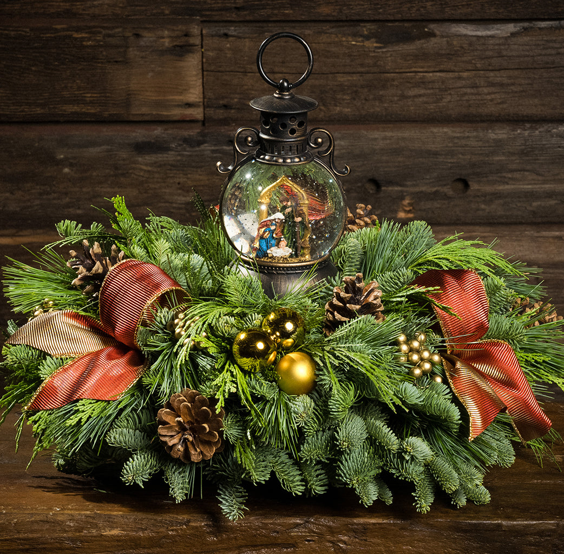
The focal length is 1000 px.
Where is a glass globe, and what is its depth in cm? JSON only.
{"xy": [283, 212], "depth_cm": 98.7}
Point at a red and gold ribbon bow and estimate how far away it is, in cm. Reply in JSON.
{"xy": [101, 337], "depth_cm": 93.6}
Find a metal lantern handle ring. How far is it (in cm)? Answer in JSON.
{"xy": [284, 81], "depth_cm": 95.9}
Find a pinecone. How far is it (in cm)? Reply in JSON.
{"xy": [190, 427], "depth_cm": 86.7}
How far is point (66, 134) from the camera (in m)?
1.307
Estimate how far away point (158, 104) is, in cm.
129.8
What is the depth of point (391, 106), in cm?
131.1
